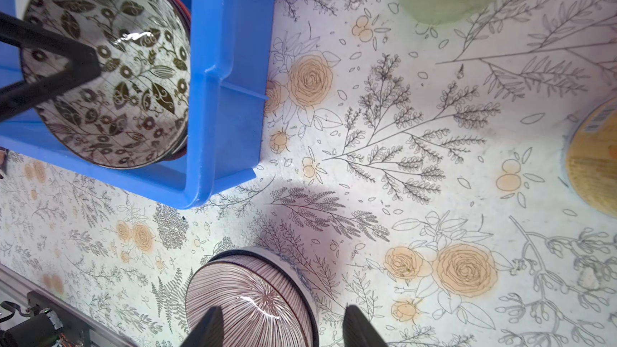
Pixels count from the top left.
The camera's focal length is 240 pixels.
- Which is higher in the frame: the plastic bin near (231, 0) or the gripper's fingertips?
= The plastic bin near (231, 0).
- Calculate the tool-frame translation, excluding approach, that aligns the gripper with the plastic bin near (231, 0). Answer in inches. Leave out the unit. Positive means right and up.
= [-1.0, 4.4]
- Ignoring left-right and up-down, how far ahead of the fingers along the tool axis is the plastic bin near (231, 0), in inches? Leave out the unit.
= 3.5
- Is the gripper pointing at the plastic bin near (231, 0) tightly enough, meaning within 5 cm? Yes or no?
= No.
